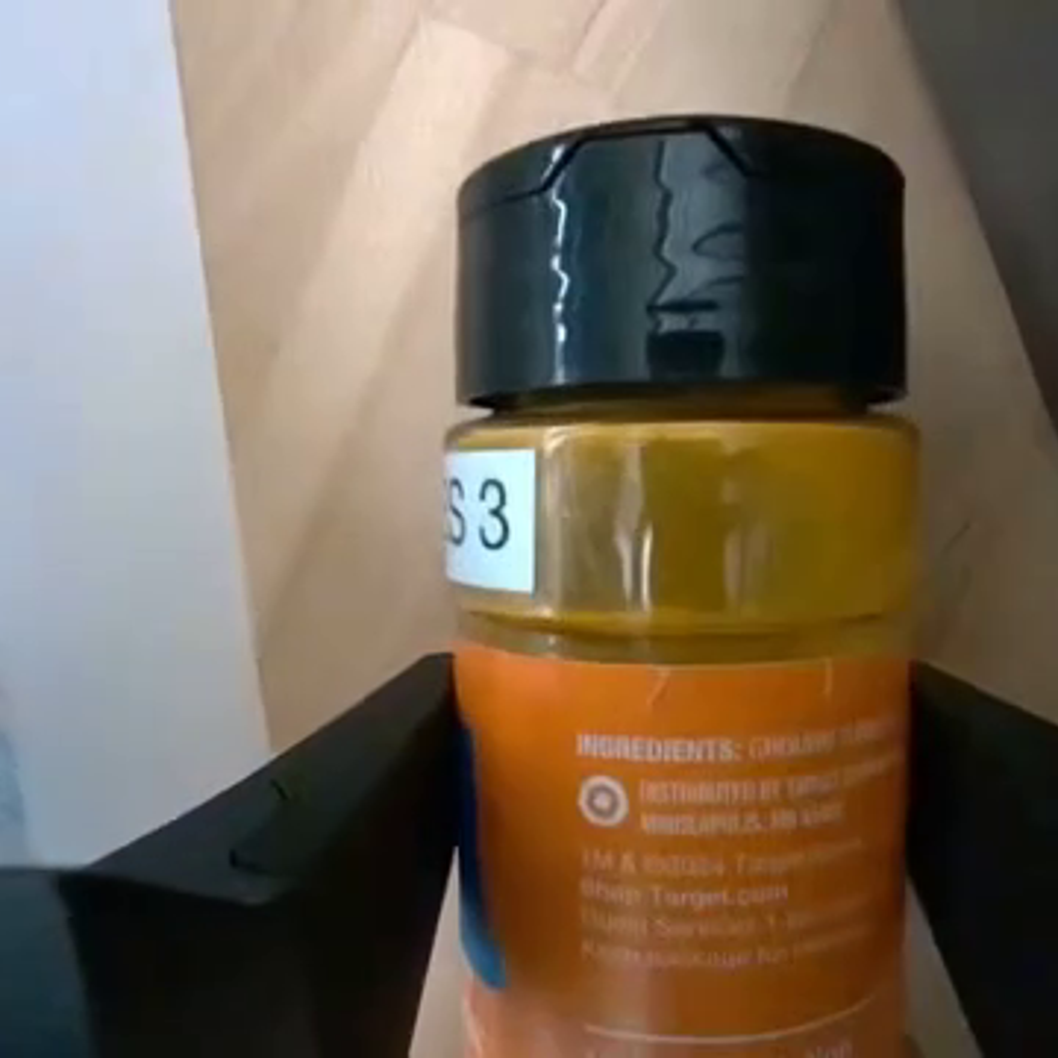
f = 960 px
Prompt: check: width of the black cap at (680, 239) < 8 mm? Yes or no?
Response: no

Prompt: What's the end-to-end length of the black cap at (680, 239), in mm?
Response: approximately 39 mm

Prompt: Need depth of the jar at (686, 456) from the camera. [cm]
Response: approximately 7.6 cm

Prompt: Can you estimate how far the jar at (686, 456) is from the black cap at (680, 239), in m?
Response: approximately 0.017 m

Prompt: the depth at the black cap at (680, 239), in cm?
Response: approximately 7.6 cm

